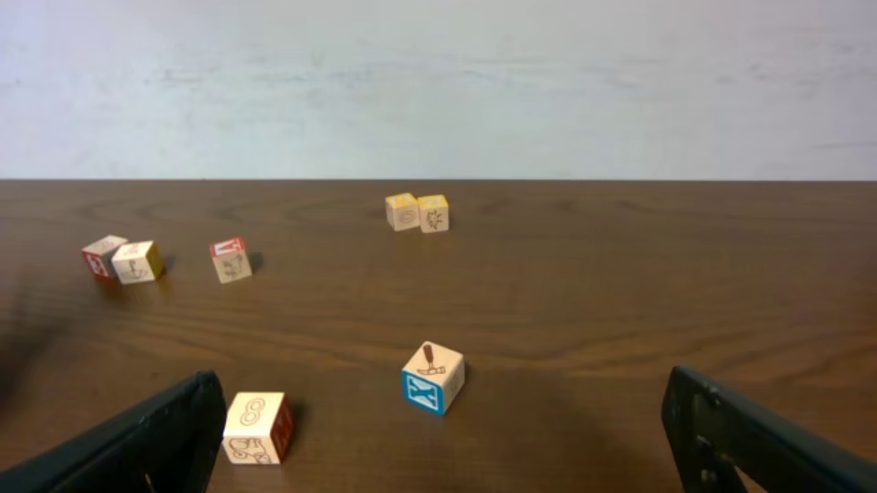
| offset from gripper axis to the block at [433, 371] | left 0.2cm, down 11.9cm |
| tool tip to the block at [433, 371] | 19.2cm |
